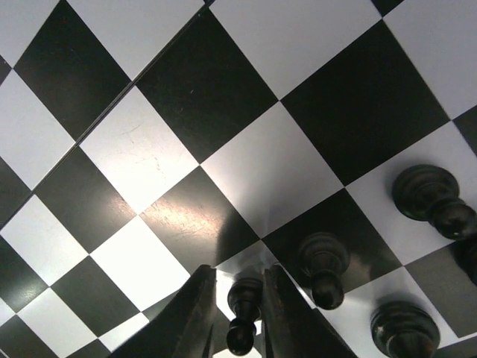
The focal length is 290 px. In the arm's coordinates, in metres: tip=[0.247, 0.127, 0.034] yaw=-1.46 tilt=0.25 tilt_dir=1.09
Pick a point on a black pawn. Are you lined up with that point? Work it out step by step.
Black pawn: at (323, 257)
Going straight down, the gripper lands at: (246, 269)
Error right in the picture ~ 0.025 m
Error up in the picture ~ 0.014 m
Picture right, in the arm's axes = (cos(yaw), sin(yaw)) = (cos(-1.46), sin(-1.46)) = (0.111, -0.994)
Picture up, in the arm's axes = (-sin(yaw), cos(yaw)) = (0.994, 0.111)
Move = error right * picture right + error up * picture up = 0.025 * (0.111, -0.994) + 0.014 * (0.994, 0.111) = (0.017, -0.023) m
New position = tip + move = (0.247, 0.127) + (0.017, -0.023) = (0.264, 0.104) m
Distance to move = sqrt(0.017**2 + (-0.023)**2) = 0.029 m
Lined up (within 0.02 m)? 0.029 >= 0.02, so no
